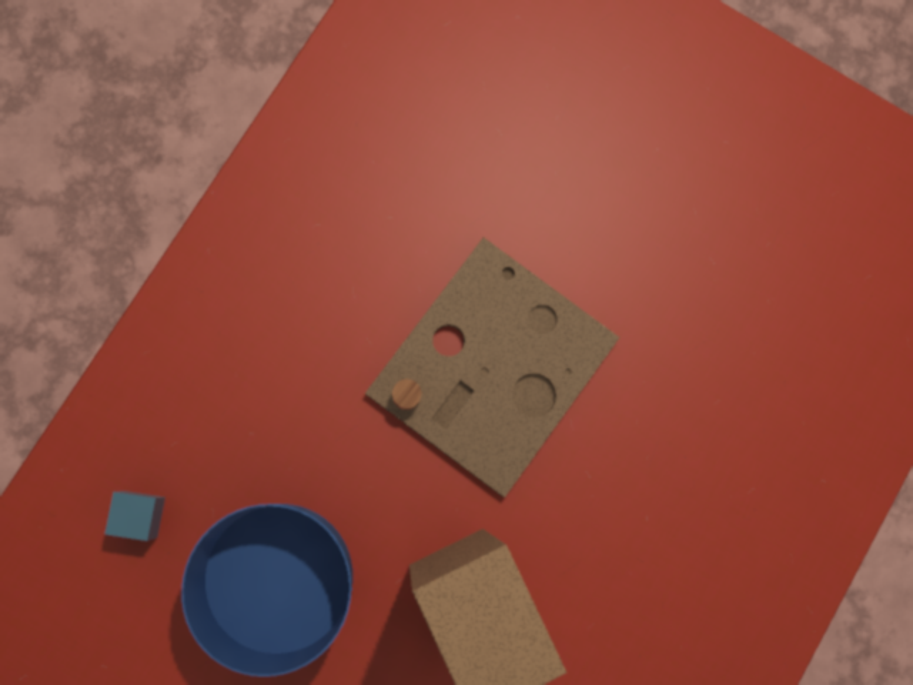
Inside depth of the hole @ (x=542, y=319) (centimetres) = 0.6 cm
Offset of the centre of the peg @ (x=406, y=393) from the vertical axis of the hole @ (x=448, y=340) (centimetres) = 6.4 cm
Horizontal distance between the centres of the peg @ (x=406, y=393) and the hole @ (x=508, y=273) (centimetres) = 14.9 cm
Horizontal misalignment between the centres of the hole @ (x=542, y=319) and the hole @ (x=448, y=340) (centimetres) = 9.0 cm
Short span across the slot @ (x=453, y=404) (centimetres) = 1.6 cm
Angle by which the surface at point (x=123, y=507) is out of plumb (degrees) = 90 deg
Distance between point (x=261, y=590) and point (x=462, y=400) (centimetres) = 24.8 cm
